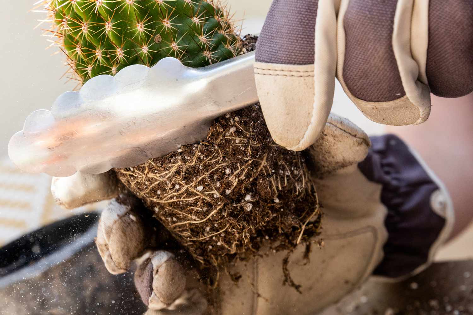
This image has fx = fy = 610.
The estimated width of the tangled root at pixel (230, 191) is 8.0 cm.
Looking through the camera, the purple glove cuff at pixel (402, 205) is about 36.2 cm away.
The tangled root at pixel (230, 191) is at a depth of 23.9 cm.
